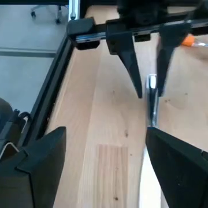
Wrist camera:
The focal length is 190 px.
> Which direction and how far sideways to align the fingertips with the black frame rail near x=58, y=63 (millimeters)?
65 to the left
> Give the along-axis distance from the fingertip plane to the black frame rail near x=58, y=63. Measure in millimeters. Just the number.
215
